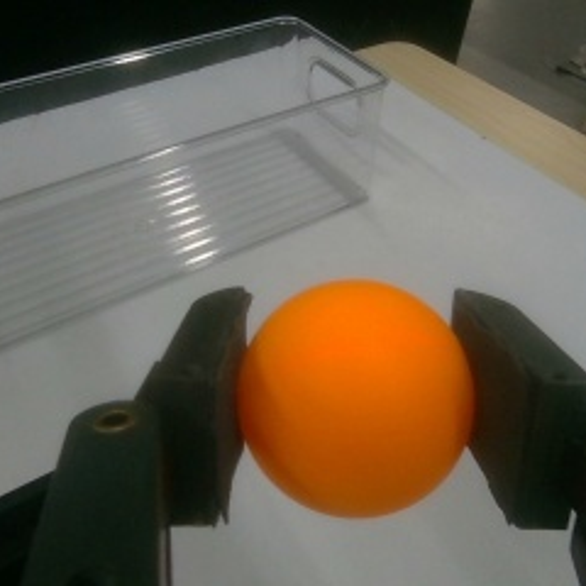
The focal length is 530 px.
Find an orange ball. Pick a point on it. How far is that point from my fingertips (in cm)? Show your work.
Where the fingertips would meet: at (341, 323), depth ≈ 11.2 cm
Orange ball: at (355, 379), depth ≈ 6.8 cm
Ahead = object depth − fingertip depth = 6.8 − 11.2 = -4.4 cm
Right of the fingertips ≈ -0.2 cm
Down from the fingertips ≈ 0.5 cm
Distance = √(ahead² + right² + down²) = √((-4.4)² + (-0.2)² + 0.5²) = 4.4 cm
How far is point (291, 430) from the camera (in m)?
0.07
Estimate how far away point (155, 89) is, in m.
0.30
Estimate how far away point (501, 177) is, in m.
0.33
